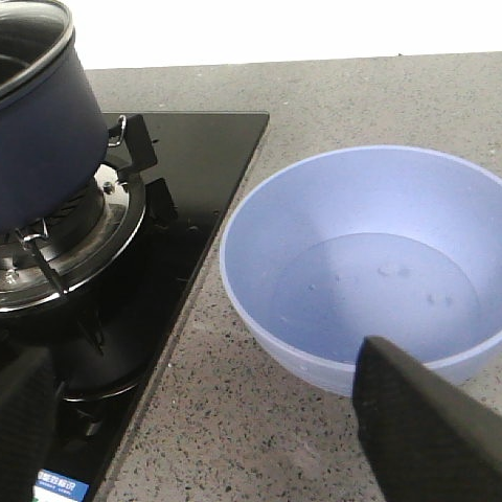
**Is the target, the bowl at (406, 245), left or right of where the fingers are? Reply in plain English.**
With respect to the fingers, the bowl at (406, 245) is located on the right.

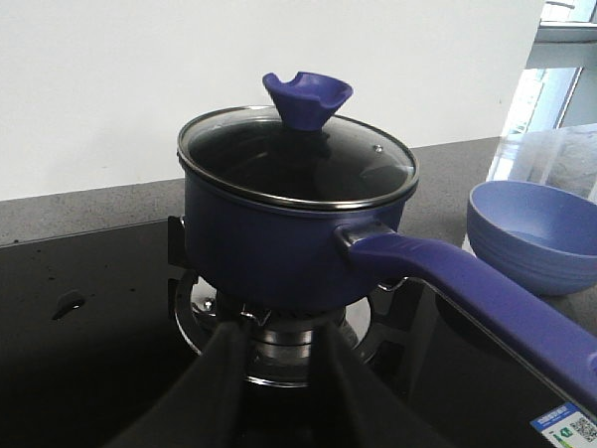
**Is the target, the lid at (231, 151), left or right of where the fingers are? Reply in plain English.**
With respect to the fingers, the lid at (231, 151) is located on the left.

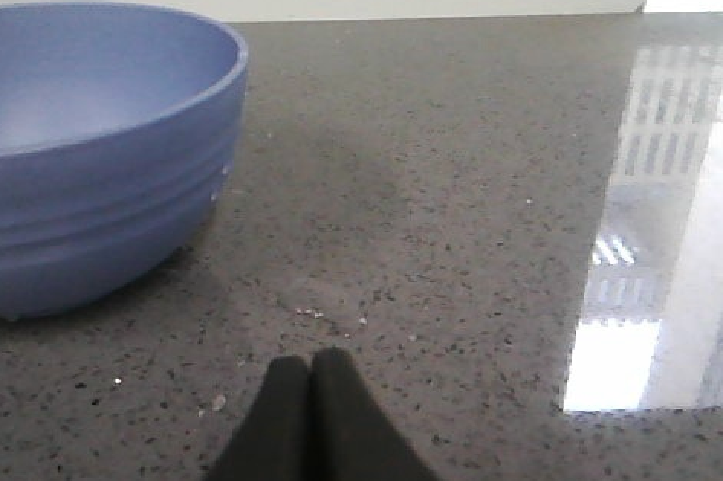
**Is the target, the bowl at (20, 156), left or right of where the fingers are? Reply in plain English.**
With respect to the fingers, the bowl at (20, 156) is located on the left.

